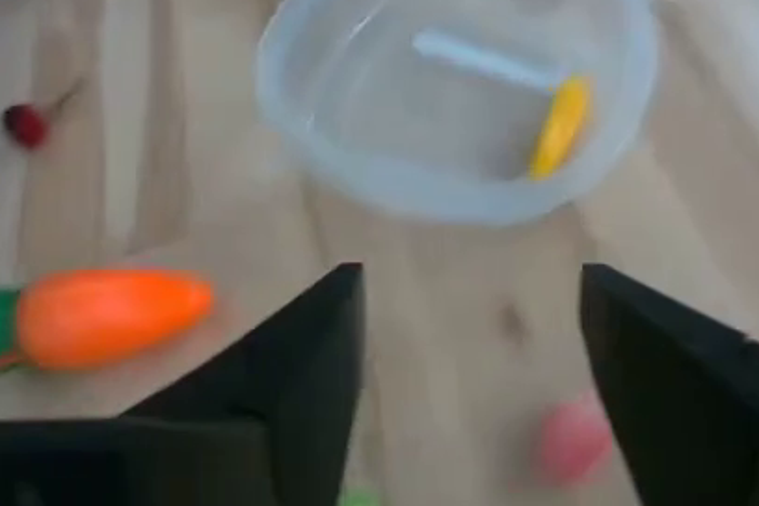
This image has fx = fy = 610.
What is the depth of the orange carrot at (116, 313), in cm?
24.1
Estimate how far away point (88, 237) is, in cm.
28.7
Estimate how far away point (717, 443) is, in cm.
6.8
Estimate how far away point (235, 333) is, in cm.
25.8
